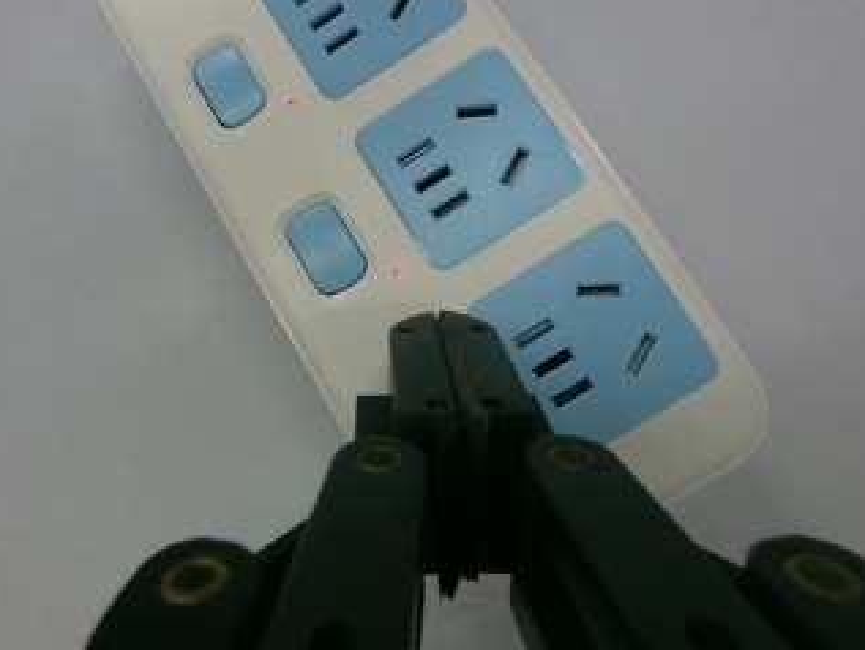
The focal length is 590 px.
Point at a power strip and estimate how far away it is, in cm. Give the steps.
Position in the image: (495, 170)
Edge pixels: (284, 323), (577, 119)
Size in pixels = √((577 - 284)² + (323 - 119)²) = 357 px
Actual size ≈ 6.9 cm
Distance from the camera = focal length × actual size / size in pixels = 590 × 6.9 / 357 = 11.4 cm
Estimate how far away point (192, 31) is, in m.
0.128
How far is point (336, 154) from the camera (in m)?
0.119
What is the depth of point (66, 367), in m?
0.155
